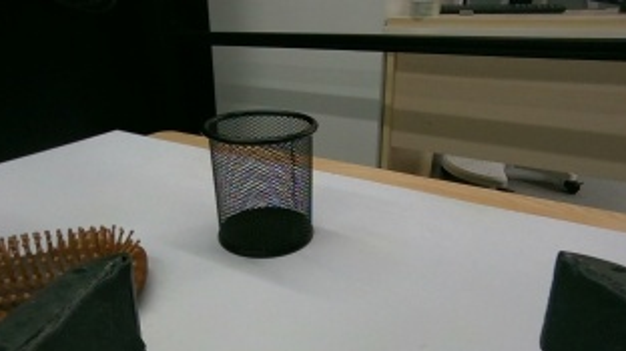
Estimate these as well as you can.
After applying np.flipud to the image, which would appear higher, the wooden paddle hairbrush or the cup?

the wooden paddle hairbrush

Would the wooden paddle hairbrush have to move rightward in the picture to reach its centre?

yes

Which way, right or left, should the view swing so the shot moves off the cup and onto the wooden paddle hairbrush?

left

